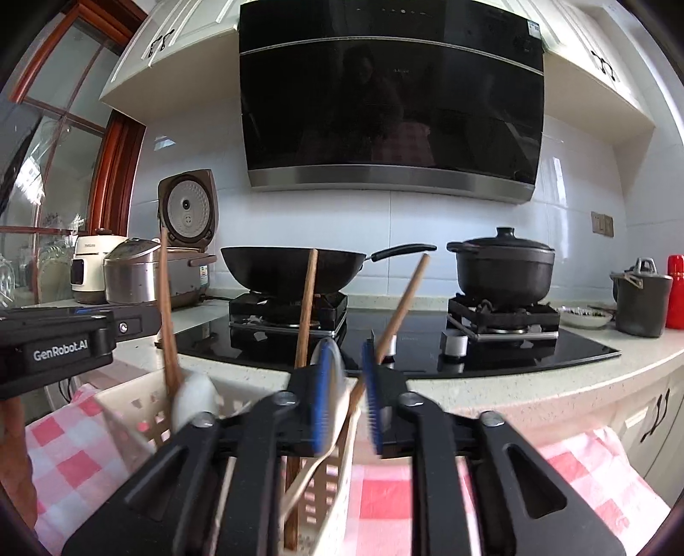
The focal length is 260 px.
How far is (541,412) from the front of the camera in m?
0.206

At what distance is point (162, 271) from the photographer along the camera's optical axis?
16.8 centimetres

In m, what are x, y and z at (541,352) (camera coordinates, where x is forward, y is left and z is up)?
(0.346, -0.336, -0.118)

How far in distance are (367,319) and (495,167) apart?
58.1 centimetres

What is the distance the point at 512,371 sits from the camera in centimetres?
28.9

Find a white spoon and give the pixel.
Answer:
(336, 397)

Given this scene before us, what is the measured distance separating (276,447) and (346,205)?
805mm

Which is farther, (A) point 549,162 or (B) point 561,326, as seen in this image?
(A) point 549,162

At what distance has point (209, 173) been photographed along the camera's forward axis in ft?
2.287

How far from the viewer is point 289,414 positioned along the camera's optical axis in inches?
3.14

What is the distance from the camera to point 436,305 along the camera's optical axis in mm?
780

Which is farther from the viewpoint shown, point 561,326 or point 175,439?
point 561,326

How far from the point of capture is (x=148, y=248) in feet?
1.681

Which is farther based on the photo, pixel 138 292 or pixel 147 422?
pixel 138 292

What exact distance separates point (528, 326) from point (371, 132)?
2.003 ft

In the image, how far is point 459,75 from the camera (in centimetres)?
49.8

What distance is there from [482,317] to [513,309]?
8.2cm

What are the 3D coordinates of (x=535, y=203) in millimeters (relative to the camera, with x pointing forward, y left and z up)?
(747, -703, 289)
